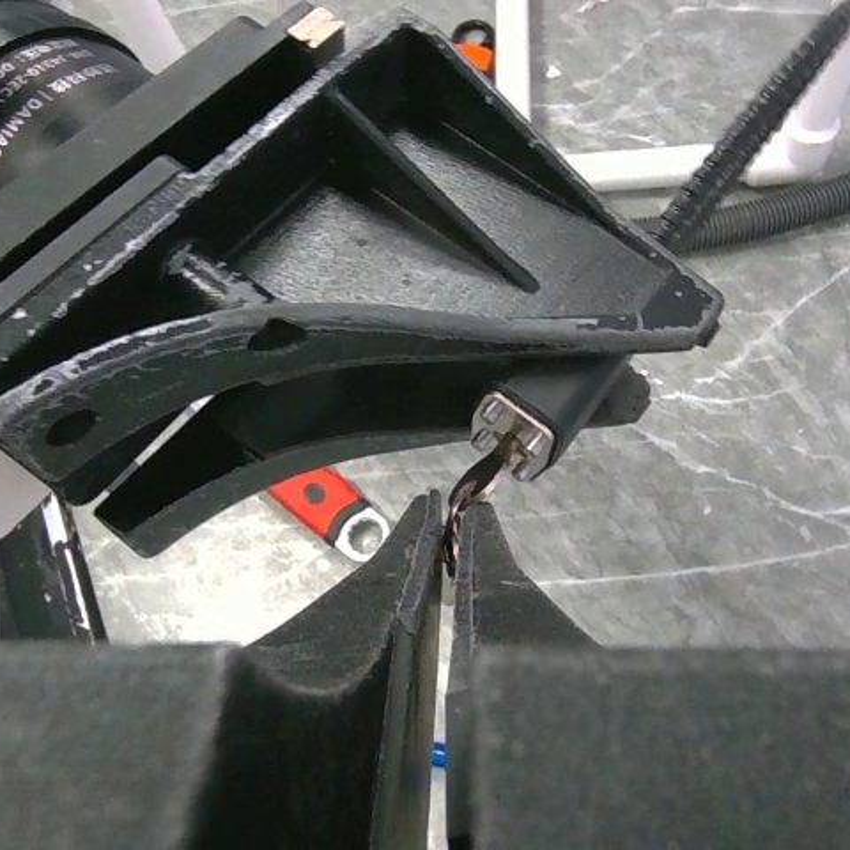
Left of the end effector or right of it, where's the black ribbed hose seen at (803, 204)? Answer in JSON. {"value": "right"}
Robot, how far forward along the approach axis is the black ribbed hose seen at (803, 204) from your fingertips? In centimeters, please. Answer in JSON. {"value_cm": 34.0}
